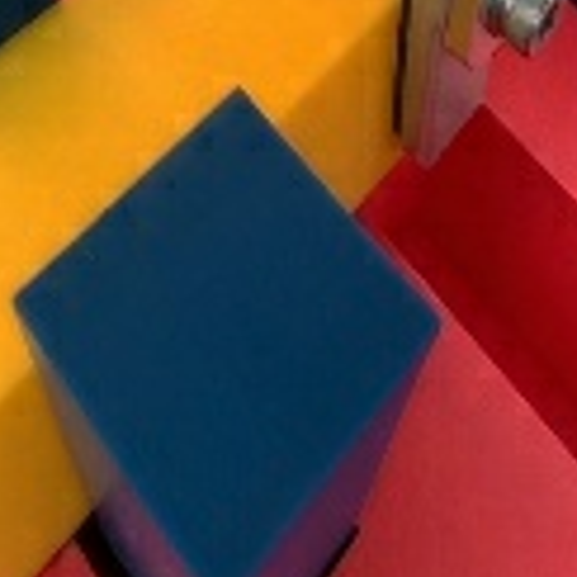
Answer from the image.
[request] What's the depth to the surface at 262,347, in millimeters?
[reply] 72 millimeters.
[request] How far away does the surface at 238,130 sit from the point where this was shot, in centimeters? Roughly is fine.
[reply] 8 centimeters.
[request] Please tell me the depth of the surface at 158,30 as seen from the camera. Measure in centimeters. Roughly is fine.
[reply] 11 centimeters.
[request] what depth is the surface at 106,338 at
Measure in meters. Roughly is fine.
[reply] 0.07 meters.
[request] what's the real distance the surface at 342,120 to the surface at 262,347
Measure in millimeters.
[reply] 55 millimeters.
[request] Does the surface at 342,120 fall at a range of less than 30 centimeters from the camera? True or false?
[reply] True.
